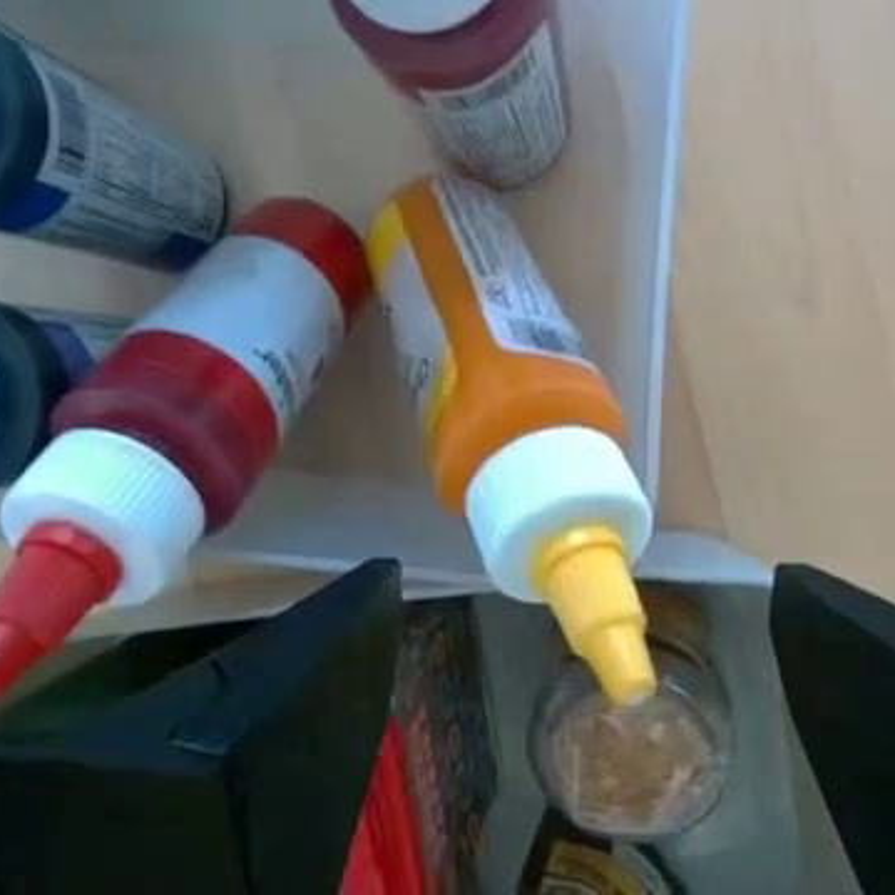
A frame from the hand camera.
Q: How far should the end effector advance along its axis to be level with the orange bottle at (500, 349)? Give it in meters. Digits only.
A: 0.033
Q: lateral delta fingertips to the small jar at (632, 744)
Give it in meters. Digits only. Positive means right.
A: +0.012
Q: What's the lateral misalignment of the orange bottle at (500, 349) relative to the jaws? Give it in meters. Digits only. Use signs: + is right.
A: -0.012
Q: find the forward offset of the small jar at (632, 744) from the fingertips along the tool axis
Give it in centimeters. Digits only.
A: 2.2
